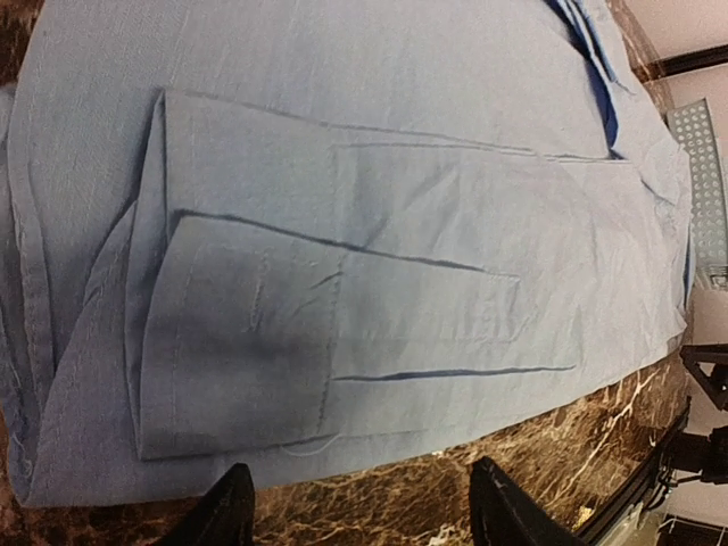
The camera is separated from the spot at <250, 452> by 10.9cm.
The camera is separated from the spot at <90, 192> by 8.6cm.
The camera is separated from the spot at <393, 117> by 13.8cm.
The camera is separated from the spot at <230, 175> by 10.5cm.
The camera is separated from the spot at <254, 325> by 10.9cm.
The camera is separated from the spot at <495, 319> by 16.5cm.
